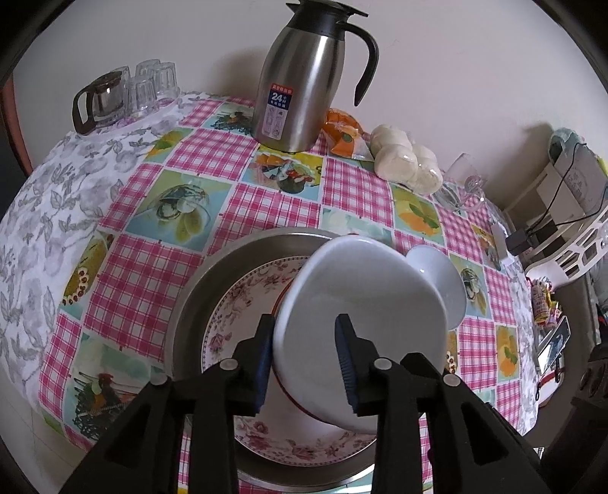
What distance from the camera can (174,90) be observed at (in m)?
0.36

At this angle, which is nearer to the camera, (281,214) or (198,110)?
(281,214)

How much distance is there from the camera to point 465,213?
46.0cm

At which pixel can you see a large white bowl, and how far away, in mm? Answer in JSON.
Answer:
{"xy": [361, 304], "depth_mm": 163}

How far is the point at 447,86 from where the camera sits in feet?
1.15

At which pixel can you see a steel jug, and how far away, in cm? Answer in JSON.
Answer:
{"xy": [300, 84], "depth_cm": 26.4}

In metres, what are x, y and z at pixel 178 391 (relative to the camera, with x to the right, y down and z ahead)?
(-0.043, 0.046, 0.064)

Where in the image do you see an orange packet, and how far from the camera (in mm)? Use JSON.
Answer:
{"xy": [342, 133], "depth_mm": 369}

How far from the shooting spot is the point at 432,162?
0.37 m

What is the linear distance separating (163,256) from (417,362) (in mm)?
257

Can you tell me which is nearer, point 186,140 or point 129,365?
point 129,365

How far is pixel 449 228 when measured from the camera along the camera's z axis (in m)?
0.40

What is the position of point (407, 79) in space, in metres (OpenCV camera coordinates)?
(0.237, -0.411, 0.368)

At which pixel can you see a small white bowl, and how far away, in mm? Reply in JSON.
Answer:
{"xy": [445, 281], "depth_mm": 281}

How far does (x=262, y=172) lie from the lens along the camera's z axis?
32.5 cm

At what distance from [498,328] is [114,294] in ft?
1.99

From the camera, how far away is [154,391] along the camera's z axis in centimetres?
5.8

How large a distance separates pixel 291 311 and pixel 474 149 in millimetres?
699

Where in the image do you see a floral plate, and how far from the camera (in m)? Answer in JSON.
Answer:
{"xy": [243, 304], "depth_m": 0.187}

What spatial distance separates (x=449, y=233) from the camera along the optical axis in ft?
1.27

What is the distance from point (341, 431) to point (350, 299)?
120mm

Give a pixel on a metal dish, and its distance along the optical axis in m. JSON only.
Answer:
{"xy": [205, 281], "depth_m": 0.171}

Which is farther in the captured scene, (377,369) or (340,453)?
(340,453)
